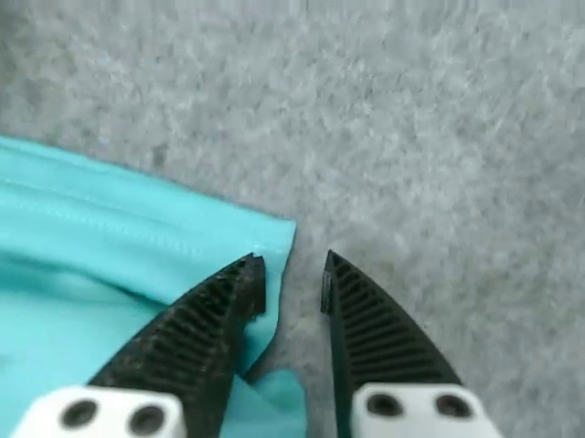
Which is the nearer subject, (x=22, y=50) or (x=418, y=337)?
(x=418, y=337)

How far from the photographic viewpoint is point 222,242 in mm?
128

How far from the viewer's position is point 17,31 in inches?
4.88

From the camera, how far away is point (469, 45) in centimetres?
12.8

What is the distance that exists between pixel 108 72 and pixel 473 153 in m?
0.115

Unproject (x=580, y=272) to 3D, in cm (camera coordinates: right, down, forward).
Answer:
(9.7, 2.0, 13.7)

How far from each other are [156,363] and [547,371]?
130 mm

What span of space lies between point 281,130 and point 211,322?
2.43 inches

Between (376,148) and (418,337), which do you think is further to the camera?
(376,148)

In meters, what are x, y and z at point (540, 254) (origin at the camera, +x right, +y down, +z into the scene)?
(0.083, 0.013, 0.136)

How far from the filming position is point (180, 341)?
0.093 metres

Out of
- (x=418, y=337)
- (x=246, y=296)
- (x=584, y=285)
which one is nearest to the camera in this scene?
(x=418, y=337)

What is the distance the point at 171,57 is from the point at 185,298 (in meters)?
0.072

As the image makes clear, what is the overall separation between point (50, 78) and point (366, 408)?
0.125m

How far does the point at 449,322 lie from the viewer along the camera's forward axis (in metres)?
0.138

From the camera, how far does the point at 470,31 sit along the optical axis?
128mm

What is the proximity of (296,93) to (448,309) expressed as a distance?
0.086 meters

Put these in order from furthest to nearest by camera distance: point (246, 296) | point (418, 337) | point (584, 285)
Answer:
1. point (584, 285)
2. point (246, 296)
3. point (418, 337)

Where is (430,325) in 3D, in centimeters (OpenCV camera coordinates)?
(4.7, 3.7, 13.7)

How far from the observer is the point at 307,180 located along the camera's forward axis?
0.429 feet

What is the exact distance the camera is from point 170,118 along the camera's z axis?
0.127 m

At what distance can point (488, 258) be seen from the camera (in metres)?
0.136
